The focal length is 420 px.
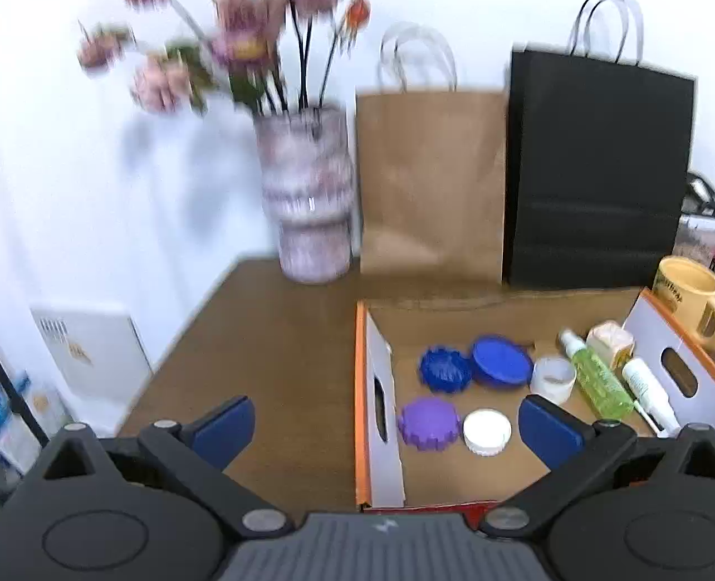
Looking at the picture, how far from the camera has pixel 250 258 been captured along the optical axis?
2.245 ft

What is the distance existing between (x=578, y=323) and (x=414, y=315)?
0.192 m

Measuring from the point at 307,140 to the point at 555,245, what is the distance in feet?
1.157

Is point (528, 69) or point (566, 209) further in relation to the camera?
point (566, 209)

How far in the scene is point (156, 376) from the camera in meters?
0.439

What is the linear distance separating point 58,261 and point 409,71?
89.1 cm

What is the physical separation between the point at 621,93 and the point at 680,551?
0.535 m

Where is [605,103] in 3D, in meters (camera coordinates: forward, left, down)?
(0.409, -0.301, -0.234)

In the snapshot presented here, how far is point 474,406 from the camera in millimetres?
371

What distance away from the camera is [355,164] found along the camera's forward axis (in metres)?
0.598

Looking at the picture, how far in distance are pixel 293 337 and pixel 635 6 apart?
2.246 feet

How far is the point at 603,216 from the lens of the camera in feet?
1.568

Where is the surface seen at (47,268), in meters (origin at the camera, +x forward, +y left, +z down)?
(0.842, 0.795, -0.059)

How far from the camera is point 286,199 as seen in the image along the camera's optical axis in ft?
1.738

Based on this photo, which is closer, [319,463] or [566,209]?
[319,463]

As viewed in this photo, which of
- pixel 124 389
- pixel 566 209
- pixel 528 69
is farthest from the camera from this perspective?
pixel 124 389

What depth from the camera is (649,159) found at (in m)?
0.425

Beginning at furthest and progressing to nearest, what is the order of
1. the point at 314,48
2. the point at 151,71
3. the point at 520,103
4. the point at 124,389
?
1. the point at 124,389
2. the point at 314,48
3. the point at 520,103
4. the point at 151,71

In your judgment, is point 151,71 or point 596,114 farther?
point 596,114

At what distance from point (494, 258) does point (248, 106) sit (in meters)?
0.390

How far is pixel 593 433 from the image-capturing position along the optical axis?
0.293 feet

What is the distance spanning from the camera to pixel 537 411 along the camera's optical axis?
118 millimetres

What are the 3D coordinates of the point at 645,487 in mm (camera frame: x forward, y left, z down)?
(56, -52, 36)
